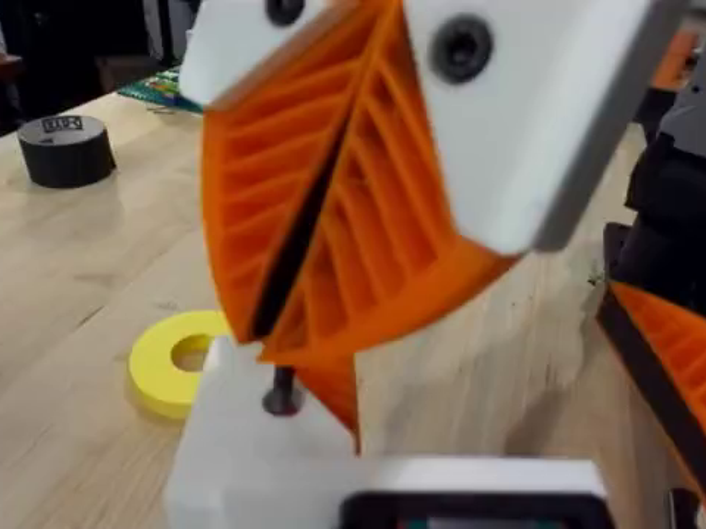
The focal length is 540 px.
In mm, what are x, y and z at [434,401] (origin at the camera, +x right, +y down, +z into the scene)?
(56, 95, 367)

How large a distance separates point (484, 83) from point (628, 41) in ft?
0.07

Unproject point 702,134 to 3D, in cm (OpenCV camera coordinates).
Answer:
(24.3, -9.1, 37.4)

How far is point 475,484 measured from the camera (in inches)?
3.83

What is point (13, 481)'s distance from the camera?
29.6cm

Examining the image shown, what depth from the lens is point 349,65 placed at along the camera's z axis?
12.0 cm

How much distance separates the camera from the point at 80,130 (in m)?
0.58

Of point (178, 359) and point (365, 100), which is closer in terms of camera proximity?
point (365, 100)

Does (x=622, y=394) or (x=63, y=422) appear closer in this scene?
(x=63, y=422)

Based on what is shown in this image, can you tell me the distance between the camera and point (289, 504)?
0.10m

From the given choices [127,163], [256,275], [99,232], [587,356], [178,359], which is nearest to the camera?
[256,275]

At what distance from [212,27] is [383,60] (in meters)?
0.05

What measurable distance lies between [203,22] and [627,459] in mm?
351

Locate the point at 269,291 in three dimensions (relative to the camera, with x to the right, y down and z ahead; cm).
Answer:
(-2.1, 0.7, 13.8)

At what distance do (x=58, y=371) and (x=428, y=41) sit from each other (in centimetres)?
35.7

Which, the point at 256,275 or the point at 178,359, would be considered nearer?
the point at 256,275

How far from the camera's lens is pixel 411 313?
0.11 metres

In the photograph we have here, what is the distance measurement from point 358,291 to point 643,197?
37.3 cm

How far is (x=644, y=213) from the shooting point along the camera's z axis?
0.43m

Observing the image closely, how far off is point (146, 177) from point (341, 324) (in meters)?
0.54

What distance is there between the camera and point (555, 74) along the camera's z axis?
0.285 ft

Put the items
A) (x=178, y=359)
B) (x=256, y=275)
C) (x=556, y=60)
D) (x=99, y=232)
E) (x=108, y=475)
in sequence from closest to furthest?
(x=556, y=60)
(x=256, y=275)
(x=108, y=475)
(x=178, y=359)
(x=99, y=232)

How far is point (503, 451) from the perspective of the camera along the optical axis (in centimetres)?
33.9
